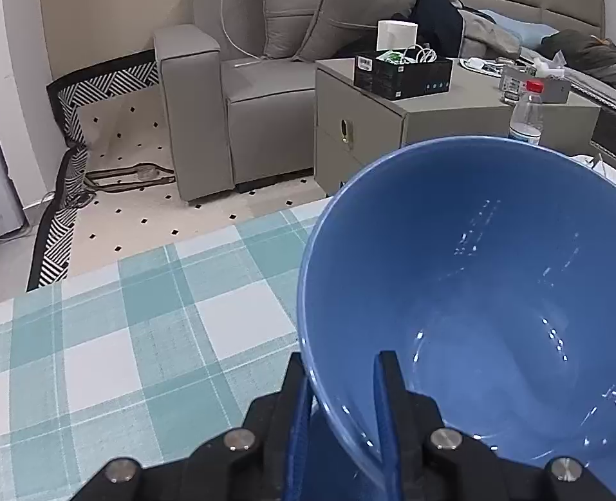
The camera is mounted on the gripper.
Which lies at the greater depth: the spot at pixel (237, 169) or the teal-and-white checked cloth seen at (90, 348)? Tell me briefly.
The spot at pixel (237, 169), I'd say.
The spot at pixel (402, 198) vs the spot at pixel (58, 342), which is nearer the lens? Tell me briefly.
The closer one is the spot at pixel (402, 198).
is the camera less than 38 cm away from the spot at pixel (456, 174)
Yes
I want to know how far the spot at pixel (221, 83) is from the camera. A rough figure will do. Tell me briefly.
109 cm or so.
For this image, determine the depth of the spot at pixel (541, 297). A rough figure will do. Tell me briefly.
It's 18 cm away.
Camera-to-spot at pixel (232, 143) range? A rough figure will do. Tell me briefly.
Looks like 123 cm.
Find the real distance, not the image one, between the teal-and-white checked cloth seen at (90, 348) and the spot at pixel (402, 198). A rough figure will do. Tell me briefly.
That's roughly 33 cm.
